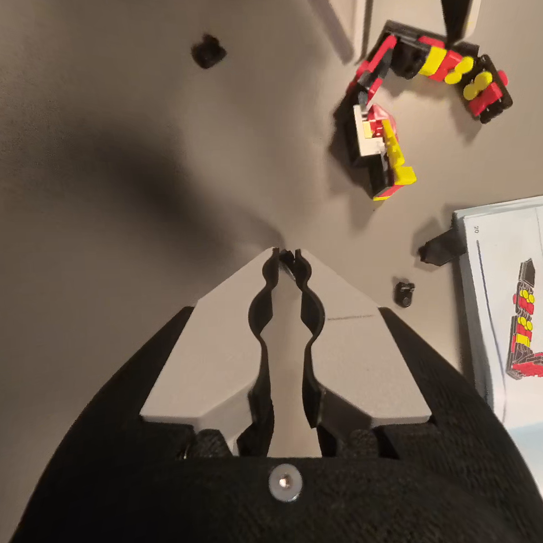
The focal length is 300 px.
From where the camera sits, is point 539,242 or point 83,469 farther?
point 539,242

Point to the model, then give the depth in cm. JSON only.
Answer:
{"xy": [435, 62], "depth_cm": 14.5}

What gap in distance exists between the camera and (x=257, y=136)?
0.519ft

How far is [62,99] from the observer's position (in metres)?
0.155

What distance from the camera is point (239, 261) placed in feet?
0.531

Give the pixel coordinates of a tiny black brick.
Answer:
(286, 258)

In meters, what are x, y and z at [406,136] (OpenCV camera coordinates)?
(0.075, -0.074, 0.160)

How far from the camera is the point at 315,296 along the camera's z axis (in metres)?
0.100

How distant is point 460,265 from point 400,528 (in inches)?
6.19

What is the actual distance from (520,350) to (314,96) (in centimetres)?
17.8

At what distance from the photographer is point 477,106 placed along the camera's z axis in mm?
152

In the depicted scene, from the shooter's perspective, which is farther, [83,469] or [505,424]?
[505,424]

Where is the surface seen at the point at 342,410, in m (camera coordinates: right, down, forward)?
(0.017, 0.032, 0.066)

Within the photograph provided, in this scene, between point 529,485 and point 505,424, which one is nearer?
point 529,485

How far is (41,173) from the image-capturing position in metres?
0.157

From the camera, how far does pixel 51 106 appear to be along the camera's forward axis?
0.509ft

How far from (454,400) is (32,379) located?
0.639ft

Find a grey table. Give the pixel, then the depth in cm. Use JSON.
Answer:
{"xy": [50, 116], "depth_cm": 15.5}

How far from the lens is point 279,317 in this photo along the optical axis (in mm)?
164

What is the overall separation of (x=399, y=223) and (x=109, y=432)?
158 millimetres
